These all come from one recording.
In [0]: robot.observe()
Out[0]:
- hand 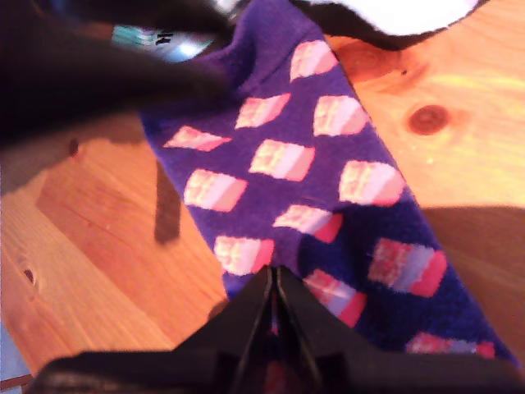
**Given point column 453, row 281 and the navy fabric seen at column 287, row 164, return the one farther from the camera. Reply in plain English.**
The navy fabric seen at column 287, row 164.

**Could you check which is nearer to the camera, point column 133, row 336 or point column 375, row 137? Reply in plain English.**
Point column 375, row 137, I think.

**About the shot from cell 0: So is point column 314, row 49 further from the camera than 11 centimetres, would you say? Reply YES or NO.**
YES

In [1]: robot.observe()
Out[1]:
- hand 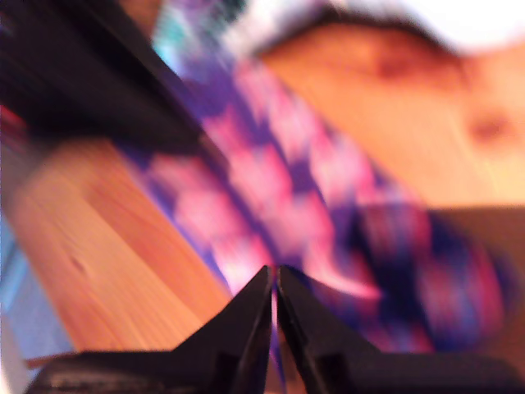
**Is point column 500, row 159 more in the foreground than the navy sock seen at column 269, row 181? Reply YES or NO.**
YES

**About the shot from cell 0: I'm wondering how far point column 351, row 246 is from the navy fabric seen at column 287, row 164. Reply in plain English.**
That's roughly 3.9 centimetres.

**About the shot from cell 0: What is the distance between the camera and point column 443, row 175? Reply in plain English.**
About 13.2 centimetres.

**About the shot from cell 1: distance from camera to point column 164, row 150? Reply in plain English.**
Roughly 17.5 centimetres.

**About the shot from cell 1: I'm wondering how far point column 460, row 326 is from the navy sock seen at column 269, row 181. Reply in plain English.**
Best guess: 8.7 centimetres.

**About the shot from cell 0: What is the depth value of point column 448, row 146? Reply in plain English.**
Close to 13.3 centimetres.

